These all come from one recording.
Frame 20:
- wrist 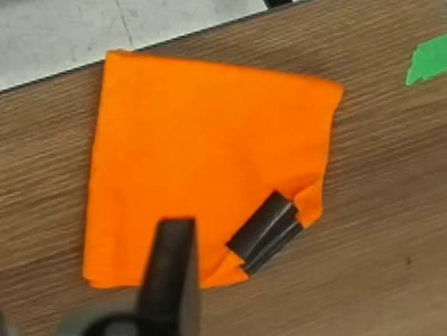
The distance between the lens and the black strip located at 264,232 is 21.9 inches.
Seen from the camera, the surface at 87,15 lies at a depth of 46.3 inches.
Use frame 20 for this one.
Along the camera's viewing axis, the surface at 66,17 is 46.1 inches out.
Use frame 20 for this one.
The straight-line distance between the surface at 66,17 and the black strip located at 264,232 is 27.8 inches.
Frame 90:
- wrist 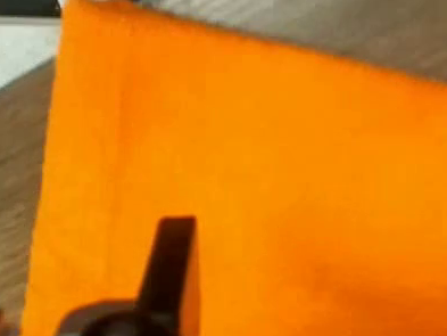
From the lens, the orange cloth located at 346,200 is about 7.8 inches away.
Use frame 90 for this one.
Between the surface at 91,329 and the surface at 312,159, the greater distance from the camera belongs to the surface at 312,159.
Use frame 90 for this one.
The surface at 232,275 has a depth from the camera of 8.2 inches.
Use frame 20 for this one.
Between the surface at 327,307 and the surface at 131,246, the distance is 5.8 inches.
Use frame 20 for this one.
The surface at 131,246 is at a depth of 21.7 inches.
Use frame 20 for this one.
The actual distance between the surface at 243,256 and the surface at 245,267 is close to 0.4 inches.
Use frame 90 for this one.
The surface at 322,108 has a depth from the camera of 7.7 inches.
